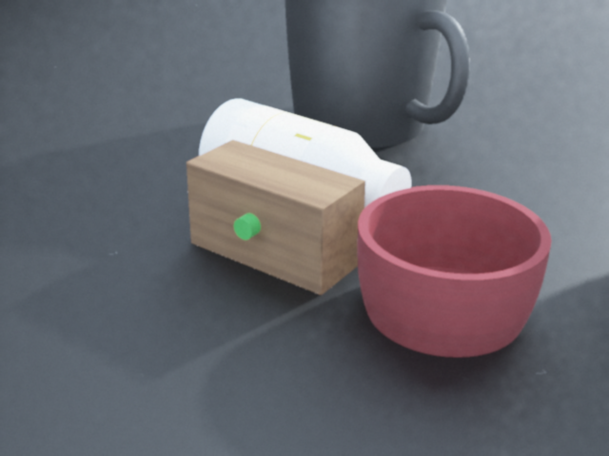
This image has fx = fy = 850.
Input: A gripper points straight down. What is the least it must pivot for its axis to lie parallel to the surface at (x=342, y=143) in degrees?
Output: 60
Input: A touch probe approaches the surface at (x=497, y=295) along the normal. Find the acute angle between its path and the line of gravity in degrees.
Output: 89
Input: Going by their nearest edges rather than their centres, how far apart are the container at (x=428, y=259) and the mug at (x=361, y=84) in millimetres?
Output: 105
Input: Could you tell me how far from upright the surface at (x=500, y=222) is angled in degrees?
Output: 2
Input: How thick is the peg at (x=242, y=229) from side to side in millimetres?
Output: 10
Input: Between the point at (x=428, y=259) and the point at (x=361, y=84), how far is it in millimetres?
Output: 136
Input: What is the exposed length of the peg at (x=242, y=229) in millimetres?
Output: 6
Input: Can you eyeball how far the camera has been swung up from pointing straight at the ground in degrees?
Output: 61
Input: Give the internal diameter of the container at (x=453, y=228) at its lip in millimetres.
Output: 68
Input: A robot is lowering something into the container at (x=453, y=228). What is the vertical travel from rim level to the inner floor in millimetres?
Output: 36
